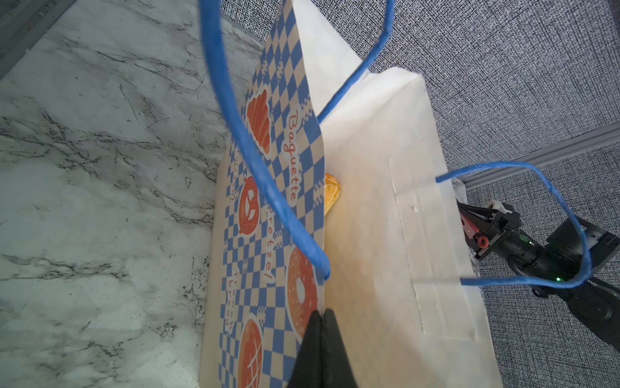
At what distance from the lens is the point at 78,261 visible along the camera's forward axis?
0.765 ft

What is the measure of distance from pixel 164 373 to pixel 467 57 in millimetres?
751

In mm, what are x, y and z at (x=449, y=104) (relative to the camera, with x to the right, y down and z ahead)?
(367, -238, 597)

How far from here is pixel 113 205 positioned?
0.261 metres

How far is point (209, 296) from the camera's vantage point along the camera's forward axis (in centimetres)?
26.8

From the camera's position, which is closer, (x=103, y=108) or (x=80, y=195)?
(x=80, y=195)

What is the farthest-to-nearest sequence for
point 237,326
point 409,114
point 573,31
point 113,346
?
point 573,31 → point 113,346 → point 409,114 → point 237,326

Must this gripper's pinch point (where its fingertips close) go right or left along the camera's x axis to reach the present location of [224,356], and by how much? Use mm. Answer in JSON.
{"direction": "left", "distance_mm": 79}

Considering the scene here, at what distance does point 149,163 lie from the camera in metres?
0.292

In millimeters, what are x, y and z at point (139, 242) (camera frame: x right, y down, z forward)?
(-218, 52, 266)

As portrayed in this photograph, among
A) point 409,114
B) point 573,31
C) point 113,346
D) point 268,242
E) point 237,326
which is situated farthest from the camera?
point 573,31

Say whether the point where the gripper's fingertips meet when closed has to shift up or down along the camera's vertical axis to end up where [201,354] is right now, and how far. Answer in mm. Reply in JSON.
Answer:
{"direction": "down", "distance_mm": 130}

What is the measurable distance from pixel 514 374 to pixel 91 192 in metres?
1.047

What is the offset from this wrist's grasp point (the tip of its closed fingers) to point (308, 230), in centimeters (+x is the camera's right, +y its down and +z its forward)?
(-0.3, -3.8, -0.1)

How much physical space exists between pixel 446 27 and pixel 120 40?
0.584 meters

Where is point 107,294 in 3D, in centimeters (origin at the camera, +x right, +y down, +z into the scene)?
(-23.2, 10.0, 23.9)

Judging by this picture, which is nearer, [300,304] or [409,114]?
[300,304]

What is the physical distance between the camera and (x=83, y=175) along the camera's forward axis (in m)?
0.253

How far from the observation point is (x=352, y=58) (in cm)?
18.5

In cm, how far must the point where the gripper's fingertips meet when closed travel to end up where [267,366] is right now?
5.1

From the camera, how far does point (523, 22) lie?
0.424 m

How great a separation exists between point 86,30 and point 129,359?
0.395 meters

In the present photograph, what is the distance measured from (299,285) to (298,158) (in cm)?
5.6

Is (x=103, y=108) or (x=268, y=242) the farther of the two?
(x=103, y=108)

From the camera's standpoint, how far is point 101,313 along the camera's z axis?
0.765 ft

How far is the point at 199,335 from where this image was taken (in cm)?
27.6

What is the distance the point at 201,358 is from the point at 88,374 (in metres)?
0.103
